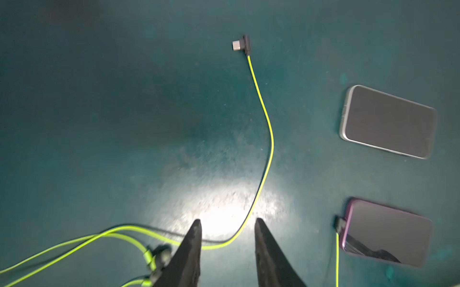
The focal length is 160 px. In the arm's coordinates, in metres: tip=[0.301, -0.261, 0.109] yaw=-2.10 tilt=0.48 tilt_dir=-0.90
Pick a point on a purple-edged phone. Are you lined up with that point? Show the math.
Purple-edged phone: at (384, 232)
Where the gripper would land: (212, 181)
Error right in the picture ≈ 0.252 m
Error up in the picture ≈ -0.084 m
Picture right, in the arm's axes = (cos(yaw), sin(yaw)) = (cos(-2.10), sin(-2.10)) = (-0.505, -0.863)
Picture up, in the arm's axes = (-sin(yaw), cos(yaw)) = (0.863, -0.505)
Move = error right × picture right + error up × picture up = 0.252 × (-0.505, -0.863) + (-0.084) × (0.863, -0.505) = (-0.200, -0.175) m
Target = tip + move = (0.301, -0.261) + (-0.200, -0.175) = (0.101, -0.436) m
Distance to move = √((-0.200)² + (-0.175)²) = 0.266 m
Lined up (within 0.02 m)? 0.266 ≥ 0.02, so no
